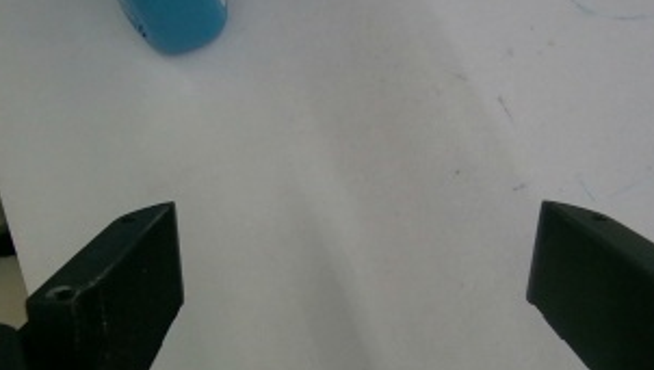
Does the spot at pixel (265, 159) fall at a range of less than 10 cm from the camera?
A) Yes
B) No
B) No
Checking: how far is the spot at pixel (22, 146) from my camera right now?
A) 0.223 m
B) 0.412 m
A) 0.223 m
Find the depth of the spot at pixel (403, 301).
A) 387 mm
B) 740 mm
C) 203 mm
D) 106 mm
C) 203 mm
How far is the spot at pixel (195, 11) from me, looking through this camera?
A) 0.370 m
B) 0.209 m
B) 0.209 m
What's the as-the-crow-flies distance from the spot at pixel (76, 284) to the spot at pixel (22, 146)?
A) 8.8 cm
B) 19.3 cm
B) 19.3 cm
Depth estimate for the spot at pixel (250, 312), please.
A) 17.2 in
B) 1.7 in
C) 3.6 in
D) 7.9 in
D) 7.9 in
